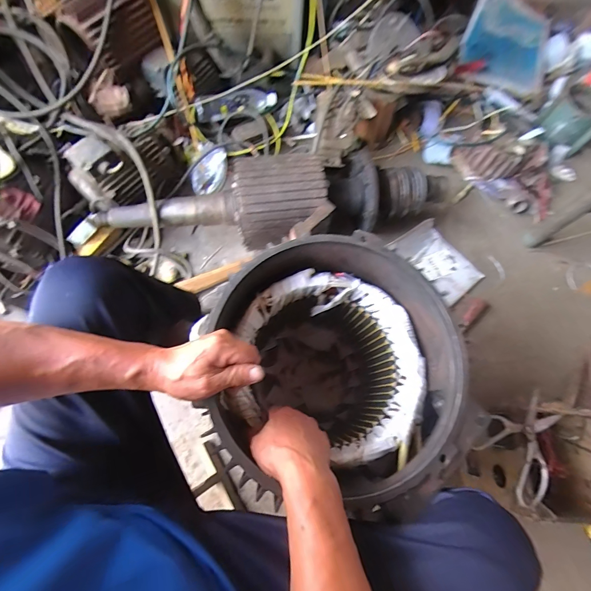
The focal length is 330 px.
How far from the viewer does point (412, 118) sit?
1110mm

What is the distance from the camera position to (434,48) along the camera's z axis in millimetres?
928

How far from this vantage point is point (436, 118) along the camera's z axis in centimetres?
111.7

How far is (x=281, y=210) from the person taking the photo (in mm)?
779

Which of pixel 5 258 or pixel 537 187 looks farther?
pixel 537 187

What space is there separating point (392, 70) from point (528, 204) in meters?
0.61

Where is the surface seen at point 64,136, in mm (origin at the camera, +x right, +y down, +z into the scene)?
(-595, -409, 854)

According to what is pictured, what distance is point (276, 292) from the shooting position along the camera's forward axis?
0.51 m

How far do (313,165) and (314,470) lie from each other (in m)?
0.66

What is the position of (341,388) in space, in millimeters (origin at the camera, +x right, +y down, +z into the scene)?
(117, 237, 839)

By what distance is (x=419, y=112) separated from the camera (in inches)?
43.71

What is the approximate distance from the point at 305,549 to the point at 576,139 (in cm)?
139.5

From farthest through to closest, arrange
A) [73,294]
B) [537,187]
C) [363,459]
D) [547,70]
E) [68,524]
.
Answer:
1. [547,70]
2. [537,187]
3. [363,459]
4. [73,294]
5. [68,524]

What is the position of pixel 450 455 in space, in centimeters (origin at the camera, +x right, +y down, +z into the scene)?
(18.9, 19.6, 40.5)

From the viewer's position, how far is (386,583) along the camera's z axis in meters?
0.33

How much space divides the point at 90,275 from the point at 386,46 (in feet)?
3.09

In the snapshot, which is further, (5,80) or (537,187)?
(537,187)

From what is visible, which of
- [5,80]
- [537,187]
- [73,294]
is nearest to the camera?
[73,294]

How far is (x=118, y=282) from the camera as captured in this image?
437 millimetres

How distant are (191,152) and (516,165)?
993mm

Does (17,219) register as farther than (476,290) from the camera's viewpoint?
No

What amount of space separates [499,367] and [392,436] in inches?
22.77

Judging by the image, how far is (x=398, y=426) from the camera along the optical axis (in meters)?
0.48
